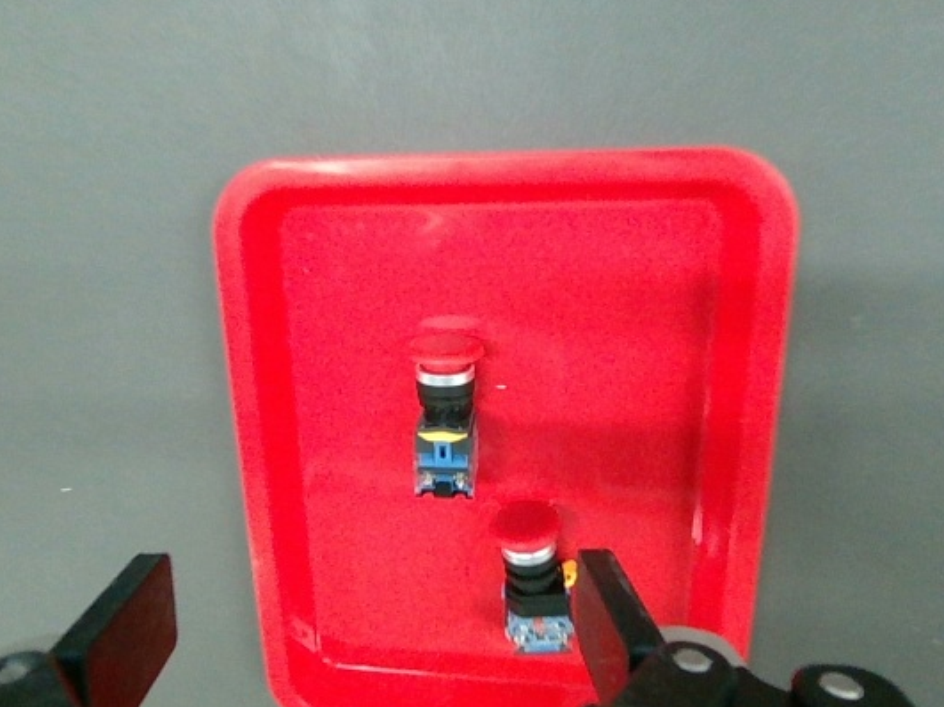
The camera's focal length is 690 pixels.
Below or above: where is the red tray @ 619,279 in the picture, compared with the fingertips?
above
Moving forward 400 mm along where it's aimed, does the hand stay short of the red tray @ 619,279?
no
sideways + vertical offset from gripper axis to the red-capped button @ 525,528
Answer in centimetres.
6.5 cm to the right and 5.6 cm down
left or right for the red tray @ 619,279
right
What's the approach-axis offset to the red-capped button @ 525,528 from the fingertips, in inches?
7.6 in
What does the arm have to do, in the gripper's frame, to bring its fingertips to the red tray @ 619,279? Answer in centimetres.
10.6 cm to the right, 7.4 cm up and 17.8 cm forward
